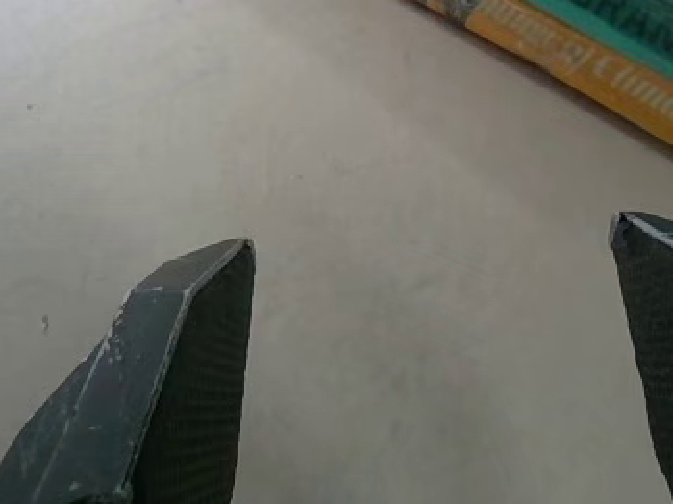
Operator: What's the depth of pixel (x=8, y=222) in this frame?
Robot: 146 millimetres
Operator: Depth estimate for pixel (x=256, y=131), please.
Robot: 168 millimetres
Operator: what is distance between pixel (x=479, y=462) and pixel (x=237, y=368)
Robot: 46 millimetres
